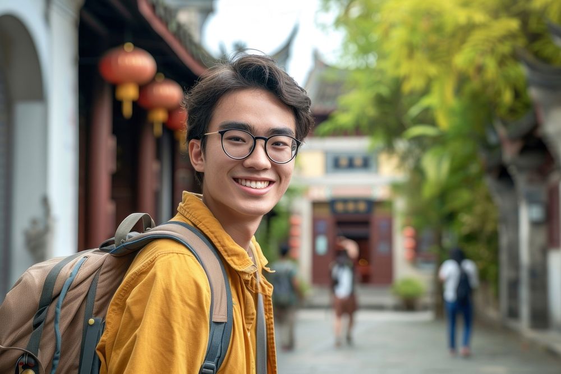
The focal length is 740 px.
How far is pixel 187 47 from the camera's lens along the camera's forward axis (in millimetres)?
7773

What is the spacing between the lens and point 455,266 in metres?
10.4

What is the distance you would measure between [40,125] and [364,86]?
11.1 meters

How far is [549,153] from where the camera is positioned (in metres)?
12.7

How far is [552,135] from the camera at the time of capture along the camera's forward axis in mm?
9359

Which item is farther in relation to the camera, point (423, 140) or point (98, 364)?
point (423, 140)

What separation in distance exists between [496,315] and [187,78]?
10.2m

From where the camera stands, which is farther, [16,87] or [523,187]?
[523,187]

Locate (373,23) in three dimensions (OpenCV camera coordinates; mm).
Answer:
(1580, -2787, 12648)

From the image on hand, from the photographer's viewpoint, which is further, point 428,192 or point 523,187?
point 428,192

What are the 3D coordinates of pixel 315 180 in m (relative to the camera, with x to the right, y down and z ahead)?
(1.34, -0.26, 28.41)

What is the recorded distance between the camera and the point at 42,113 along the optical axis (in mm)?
5676

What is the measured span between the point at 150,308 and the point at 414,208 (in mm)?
17396

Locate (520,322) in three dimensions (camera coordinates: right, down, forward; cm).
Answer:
(454, 256, 1408)

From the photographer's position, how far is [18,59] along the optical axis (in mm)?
5590

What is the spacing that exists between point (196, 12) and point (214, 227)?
572 inches

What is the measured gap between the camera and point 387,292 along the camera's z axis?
2708cm

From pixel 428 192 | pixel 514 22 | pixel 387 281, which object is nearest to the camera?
pixel 514 22

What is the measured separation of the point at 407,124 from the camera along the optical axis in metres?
16.4

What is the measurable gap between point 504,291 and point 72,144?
11.1 m

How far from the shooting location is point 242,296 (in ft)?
5.62

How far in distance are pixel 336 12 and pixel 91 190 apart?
7780mm

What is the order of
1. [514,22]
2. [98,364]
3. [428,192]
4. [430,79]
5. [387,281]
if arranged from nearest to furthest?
[98,364], [514,22], [430,79], [428,192], [387,281]
